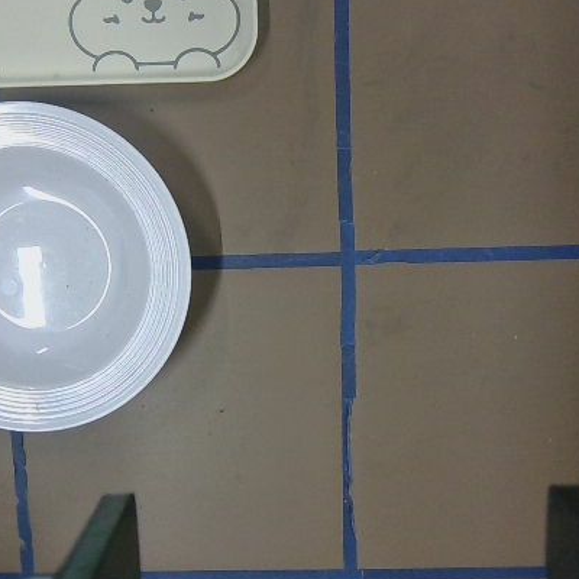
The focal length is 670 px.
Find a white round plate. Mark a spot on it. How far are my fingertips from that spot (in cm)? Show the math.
Where the fingertips would meet: pixel (339, 509), depth ~ 16.0 cm
White round plate: pixel (26, 262), depth ~ 47.4 cm
Ahead = object depth - fingertip depth = 47.4 - 16.0 = 31.4 cm
Right of the fingertips ~ -20.0 cm
Down from the fingertips ~ -5.6 cm
Distance = sqrt(ahead**2 + right**2 + down**2) = sqrt(31.4**2 + (-20.0)**2 + (-5.6)**2) = 37.6 cm
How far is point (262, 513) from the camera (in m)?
0.498
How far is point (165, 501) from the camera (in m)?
0.499
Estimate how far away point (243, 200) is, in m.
0.470
